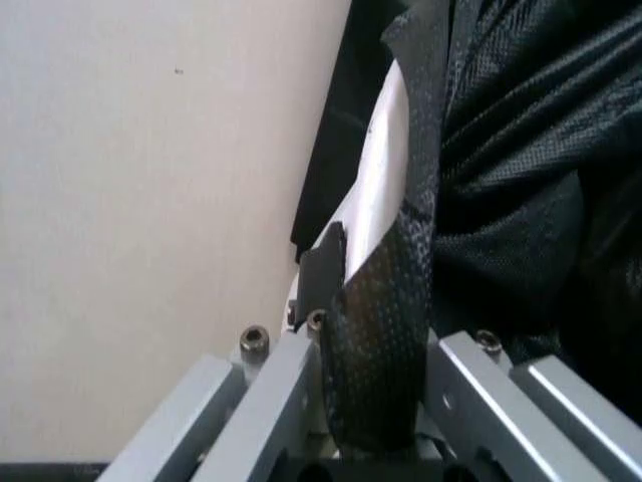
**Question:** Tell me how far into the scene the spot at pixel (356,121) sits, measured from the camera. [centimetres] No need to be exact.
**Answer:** 31 centimetres.

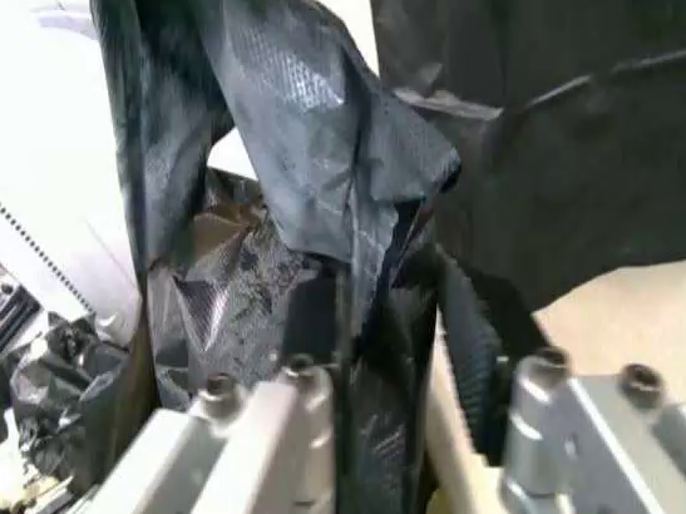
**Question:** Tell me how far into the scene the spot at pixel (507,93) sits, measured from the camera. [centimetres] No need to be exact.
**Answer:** 29 centimetres.

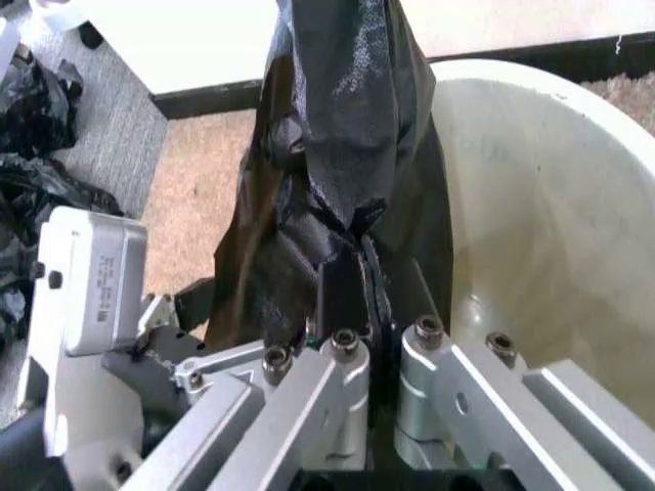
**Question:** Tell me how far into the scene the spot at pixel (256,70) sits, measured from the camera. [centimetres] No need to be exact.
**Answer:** 58 centimetres.

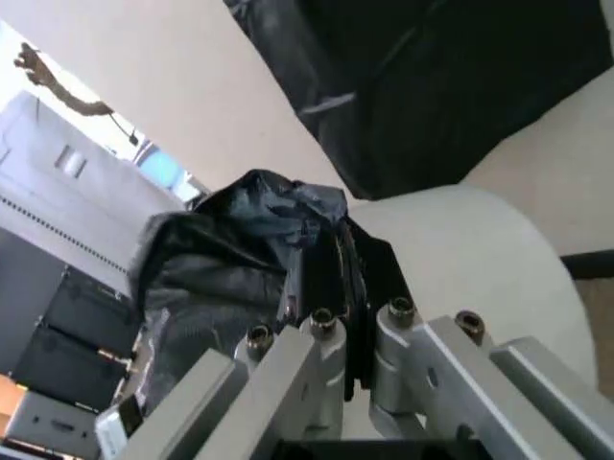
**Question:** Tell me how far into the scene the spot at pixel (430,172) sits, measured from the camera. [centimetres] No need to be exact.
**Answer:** 35 centimetres.

